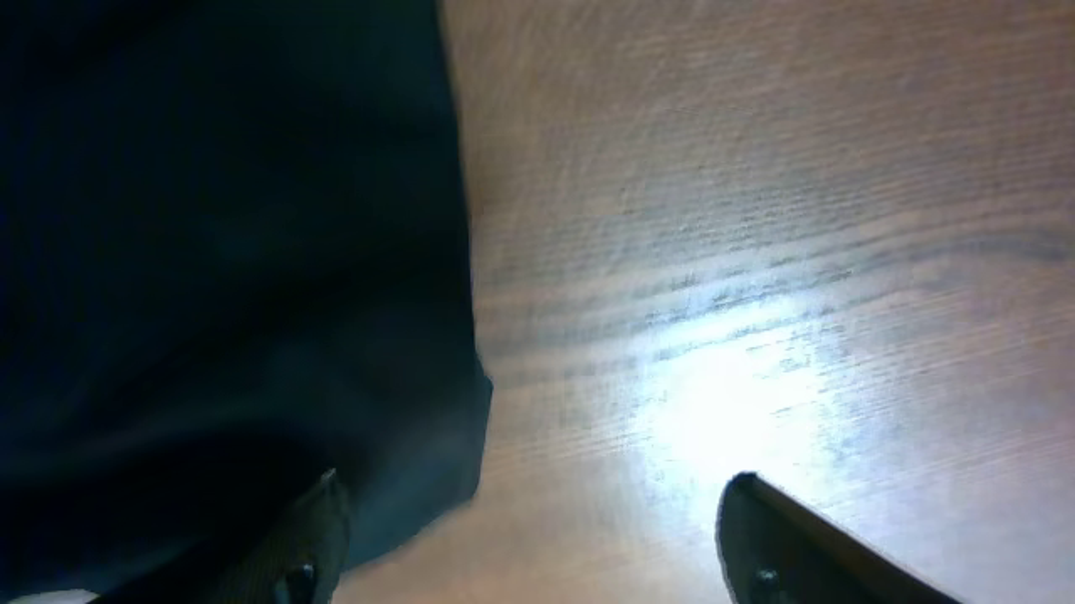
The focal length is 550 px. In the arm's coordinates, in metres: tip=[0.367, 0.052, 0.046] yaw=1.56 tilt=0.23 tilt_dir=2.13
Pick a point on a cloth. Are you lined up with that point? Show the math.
Cloth: at (237, 316)
Spot straight below the gripper: (494, 370)
Error right in the image ≈ -0.060 m
Error up in the image ≈ 0.020 m
Image right, in the arm's axes = (cos(yaw), sin(yaw)) = (cos(1.56), sin(1.56)) = (0.011, 1.000)
Image up, in the arm's axes = (-sin(yaw), cos(yaw)) = (-1.000, 0.011)
Move = error right · image right + error up · image up = -0.060 · (0.011, 1.000) + 0.020 · (-1.000, 0.011) = (-0.021, -0.060) m
Goal = tip + move = (0.367, 0.052) + (-0.021, -0.060) = (0.346, -0.008) m
Distance to move = √((-0.021)² + (-0.060)²) = 0.064 m
Lined up (within 0.02 m)? 0.064 ≥ 0.02, so no
